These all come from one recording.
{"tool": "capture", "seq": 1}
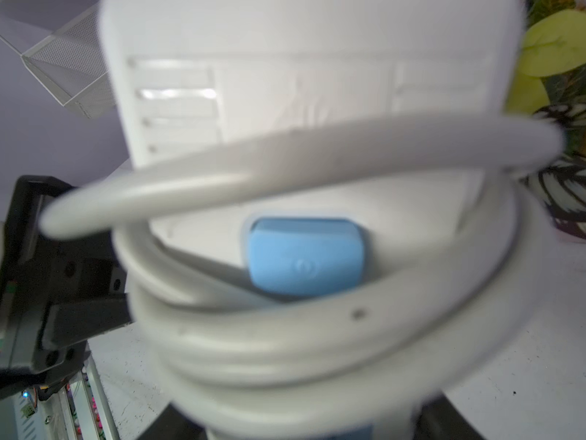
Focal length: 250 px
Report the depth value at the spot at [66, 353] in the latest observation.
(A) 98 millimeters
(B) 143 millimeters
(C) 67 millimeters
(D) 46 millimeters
(B)
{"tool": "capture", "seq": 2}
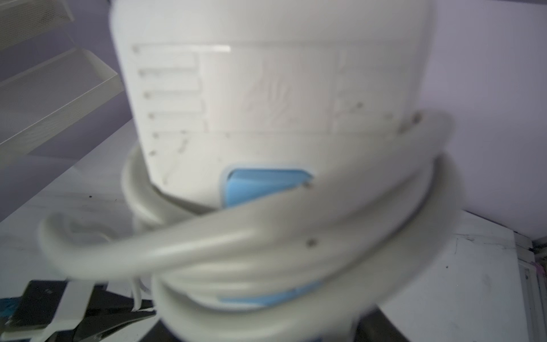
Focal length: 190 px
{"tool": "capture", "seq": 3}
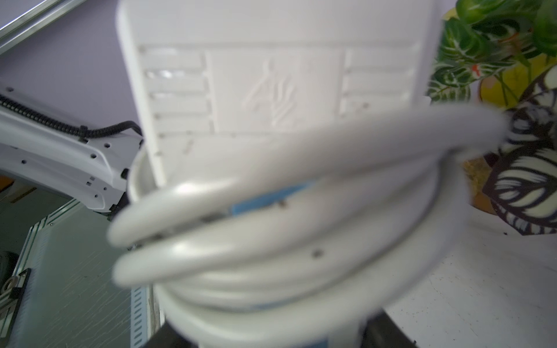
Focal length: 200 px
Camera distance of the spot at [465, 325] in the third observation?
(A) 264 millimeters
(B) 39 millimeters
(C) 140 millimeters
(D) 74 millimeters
(A)
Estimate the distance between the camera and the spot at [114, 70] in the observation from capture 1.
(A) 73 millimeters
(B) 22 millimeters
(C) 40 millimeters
(C)
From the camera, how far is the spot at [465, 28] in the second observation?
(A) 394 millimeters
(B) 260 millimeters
(B)
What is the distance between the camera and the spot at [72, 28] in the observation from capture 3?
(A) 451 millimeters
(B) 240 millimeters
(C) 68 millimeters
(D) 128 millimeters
(A)
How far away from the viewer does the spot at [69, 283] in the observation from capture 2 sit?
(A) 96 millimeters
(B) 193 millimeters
(B)
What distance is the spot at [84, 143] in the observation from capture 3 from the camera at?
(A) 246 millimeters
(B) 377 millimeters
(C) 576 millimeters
(A)
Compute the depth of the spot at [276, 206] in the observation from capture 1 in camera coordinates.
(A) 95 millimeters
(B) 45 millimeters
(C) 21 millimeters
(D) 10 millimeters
(B)
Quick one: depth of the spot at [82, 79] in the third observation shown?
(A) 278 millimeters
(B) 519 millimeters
(B)
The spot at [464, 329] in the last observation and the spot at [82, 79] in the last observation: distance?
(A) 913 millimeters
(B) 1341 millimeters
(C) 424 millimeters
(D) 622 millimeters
(A)
